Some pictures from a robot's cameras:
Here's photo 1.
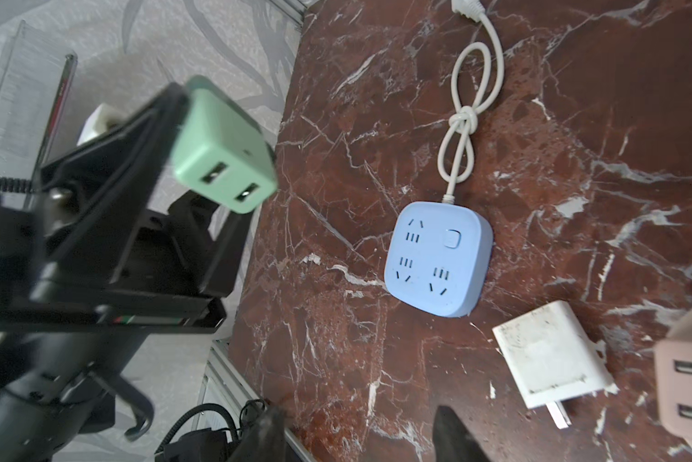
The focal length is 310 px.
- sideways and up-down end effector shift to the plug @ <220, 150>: 2.0 in left, 2.5 in up
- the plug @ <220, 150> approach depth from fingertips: 2.5 in
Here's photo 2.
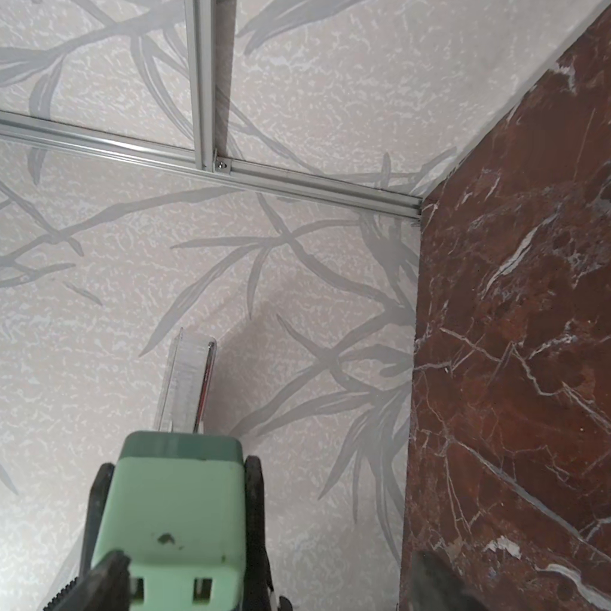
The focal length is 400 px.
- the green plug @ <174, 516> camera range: 4.4 in
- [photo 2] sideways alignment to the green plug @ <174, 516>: 0.9 in left
